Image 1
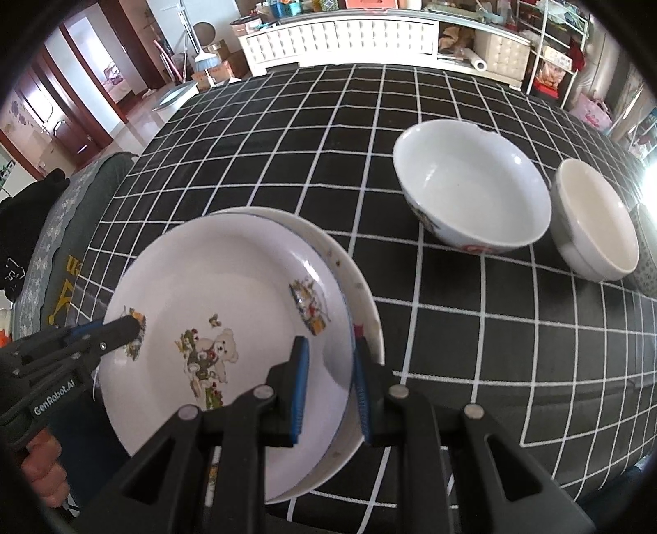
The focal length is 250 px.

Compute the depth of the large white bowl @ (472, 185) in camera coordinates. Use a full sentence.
Measured from the camera, the large white bowl @ (472, 185) is 161 mm away.
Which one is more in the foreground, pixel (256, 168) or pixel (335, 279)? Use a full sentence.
Of the two, pixel (256, 168) and pixel (335, 279), the one nearest the camera is pixel (335, 279).
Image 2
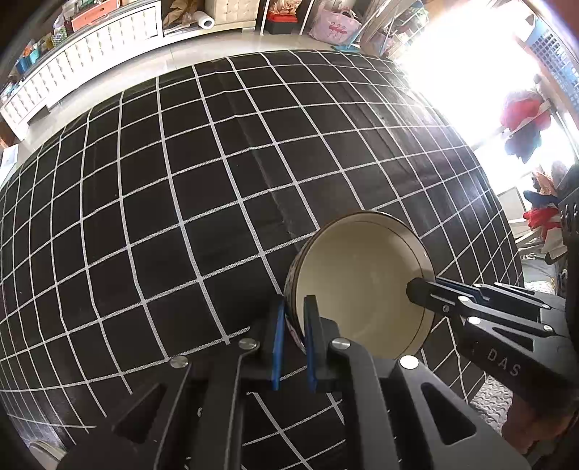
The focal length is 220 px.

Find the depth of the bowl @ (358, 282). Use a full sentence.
The distance from the camera to the bowl @ (358, 282) is 134 mm.
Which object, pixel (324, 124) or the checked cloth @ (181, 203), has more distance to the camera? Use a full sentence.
Of pixel (324, 124) and the checked cloth @ (181, 203), the one farther from the camera is pixel (324, 124).
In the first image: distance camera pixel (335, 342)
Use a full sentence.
The z-distance from the camera to pixel (335, 342) is 111 mm.
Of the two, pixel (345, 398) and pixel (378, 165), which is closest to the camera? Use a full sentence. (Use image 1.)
Pixel (345, 398) and pixel (378, 165) differ in depth, and the closer of them is pixel (345, 398).
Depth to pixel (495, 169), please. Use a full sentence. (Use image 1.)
The range from the camera to pixel (495, 169) is 146 mm.
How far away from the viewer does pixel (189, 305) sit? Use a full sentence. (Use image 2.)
The depth of pixel (189, 305) is 141 mm.
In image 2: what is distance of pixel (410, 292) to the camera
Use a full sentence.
The image puts pixel (410, 292) at a depth of 131 mm.
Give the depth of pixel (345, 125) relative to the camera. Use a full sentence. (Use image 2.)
Pixel (345, 125) lies at roughly 220 mm from the camera.
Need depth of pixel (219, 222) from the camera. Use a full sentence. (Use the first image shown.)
The range from the camera to pixel (219, 222) is 140 mm.
